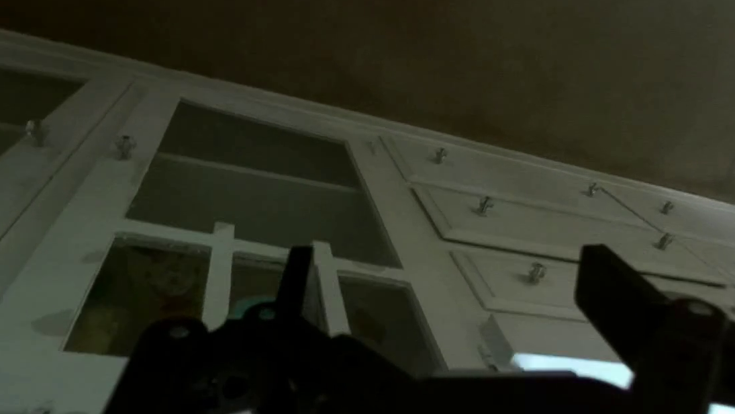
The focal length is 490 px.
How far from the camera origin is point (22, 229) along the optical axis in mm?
528

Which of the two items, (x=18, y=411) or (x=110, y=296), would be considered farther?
(x=110, y=296)

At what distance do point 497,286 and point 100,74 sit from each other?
88.3cm

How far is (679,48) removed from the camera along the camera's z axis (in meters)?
1.356

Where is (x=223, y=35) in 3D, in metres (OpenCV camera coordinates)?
(-0.333, -0.396, 1.123)

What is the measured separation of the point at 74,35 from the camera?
1.068 m

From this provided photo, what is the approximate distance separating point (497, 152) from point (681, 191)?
2.293ft

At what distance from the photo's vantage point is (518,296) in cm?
69.6

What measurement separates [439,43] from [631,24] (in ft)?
1.710

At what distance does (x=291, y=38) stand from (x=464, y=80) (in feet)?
1.499

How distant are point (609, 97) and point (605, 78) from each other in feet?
0.190

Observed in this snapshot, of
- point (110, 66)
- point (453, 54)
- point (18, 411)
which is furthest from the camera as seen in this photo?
point (453, 54)

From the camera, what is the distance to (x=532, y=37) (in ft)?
4.170

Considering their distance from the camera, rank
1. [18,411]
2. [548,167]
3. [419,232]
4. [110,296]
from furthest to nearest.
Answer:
1. [548,167]
2. [419,232]
3. [110,296]
4. [18,411]

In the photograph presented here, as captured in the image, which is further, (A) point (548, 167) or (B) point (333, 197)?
(A) point (548, 167)

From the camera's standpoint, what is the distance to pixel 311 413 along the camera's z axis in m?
0.099

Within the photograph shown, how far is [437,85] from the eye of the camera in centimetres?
128.0

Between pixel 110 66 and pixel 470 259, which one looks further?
pixel 110 66

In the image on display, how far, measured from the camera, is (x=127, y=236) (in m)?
0.557

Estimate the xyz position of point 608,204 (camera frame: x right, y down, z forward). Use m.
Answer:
(0.587, -0.006, 1.216)

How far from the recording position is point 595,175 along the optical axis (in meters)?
1.459

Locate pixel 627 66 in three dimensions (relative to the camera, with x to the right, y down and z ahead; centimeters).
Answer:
(70.8, -38.2, 135.5)

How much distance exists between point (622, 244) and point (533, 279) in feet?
1.180
